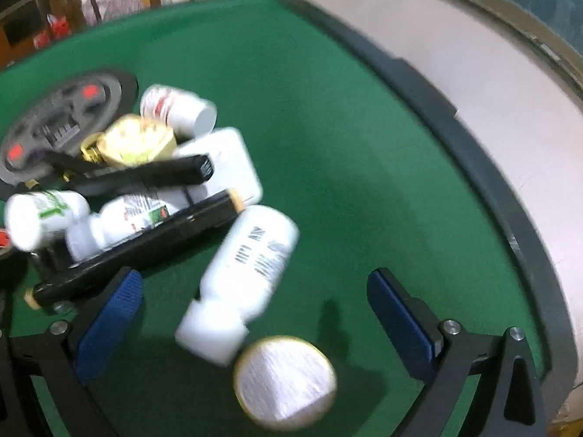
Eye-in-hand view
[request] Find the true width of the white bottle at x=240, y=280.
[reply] 1.3 inches wide.
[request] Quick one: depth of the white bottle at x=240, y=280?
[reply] It's roughly 4.6 inches from the lens.
